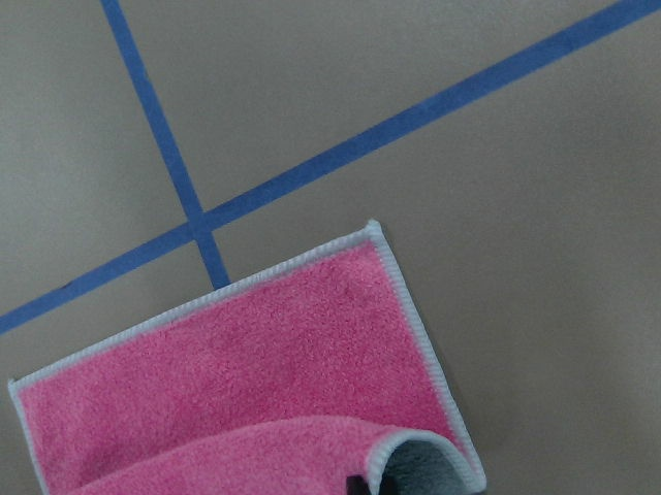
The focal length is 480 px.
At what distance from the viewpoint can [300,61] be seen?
22.7 cm

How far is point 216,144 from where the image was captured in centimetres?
24.2

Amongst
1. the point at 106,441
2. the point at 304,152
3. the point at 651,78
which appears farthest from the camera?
the point at 106,441

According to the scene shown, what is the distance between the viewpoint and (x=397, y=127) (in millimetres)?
214

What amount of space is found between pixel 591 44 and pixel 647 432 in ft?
0.514

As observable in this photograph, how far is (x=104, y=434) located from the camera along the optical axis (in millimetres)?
263

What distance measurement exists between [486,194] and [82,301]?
225 millimetres

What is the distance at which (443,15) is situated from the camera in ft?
0.679

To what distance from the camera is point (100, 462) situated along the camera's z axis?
263mm

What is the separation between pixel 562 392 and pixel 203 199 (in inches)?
7.41

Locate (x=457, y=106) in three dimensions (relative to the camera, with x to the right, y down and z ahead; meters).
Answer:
(0.055, -0.060, 0.206)

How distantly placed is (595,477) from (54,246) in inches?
11.65

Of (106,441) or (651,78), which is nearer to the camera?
(651,78)

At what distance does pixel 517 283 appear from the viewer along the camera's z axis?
201mm

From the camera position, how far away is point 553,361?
0.198 metres

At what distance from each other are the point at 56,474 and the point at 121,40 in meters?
0.250

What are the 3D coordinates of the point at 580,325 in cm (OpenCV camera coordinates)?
(10.2, 3.3, 19.5)

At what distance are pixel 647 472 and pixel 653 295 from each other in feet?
0.234

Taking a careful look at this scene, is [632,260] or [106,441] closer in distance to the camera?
[632,260]

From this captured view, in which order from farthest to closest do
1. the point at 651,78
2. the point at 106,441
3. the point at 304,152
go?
the point at 106,441, the point at 304,152, the point at 651,78

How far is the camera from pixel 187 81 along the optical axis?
0.246 metres

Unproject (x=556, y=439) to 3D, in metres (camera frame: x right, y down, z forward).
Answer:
(0.094, 0.081, 0.198)

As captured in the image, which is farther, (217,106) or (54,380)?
(54,380)
